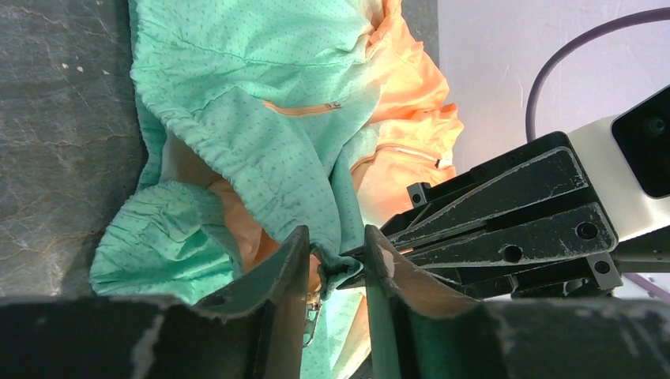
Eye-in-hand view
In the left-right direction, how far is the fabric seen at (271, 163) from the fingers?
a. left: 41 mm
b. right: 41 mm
a. left: 41 mm

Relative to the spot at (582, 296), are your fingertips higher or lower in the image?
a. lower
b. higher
b. higher

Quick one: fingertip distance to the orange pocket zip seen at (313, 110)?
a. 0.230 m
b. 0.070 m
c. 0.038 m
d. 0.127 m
a. 0.230 m

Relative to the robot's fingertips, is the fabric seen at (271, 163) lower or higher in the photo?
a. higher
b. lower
a. higher

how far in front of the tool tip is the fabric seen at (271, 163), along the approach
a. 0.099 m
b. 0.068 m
b. 0.068 m

